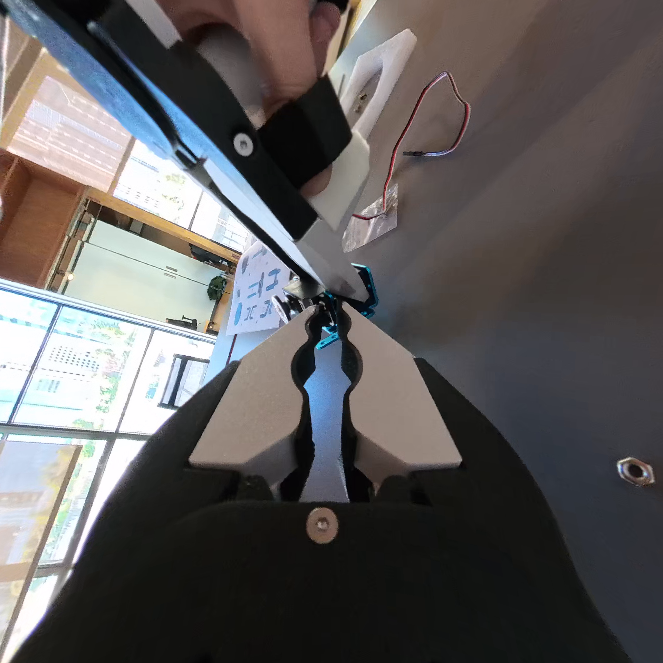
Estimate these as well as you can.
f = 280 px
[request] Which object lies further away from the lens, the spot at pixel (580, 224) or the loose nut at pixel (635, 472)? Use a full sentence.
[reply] In this photo, of the spot at pixel (580, 224) and the loose nut at pixel (635, 472), the more distant one is the spot at pixel (580, 224).
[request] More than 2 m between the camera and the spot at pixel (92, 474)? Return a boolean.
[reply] true
